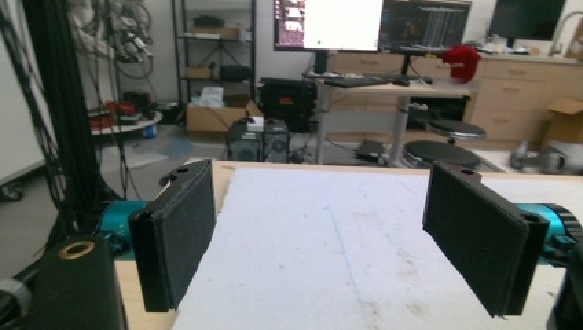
> The point at (307, 231) and the point at (337, 41): which of them is farther from the lens?
point at (337, 41)
> Q: distance between the point at (484, 81) and the point at (307, 231)? (Unit: centimeters) Number only.
308
> depth from camera for the point at (256, 183)
(Unit: centimeters) Number only.
42
> Quick one: depth of the point at (556, 169)? (Unit: centimeters) Number only.
207
> Estimate the distance between the camera and the point at (484, 81). (Unit: centimeters) Number only.
271
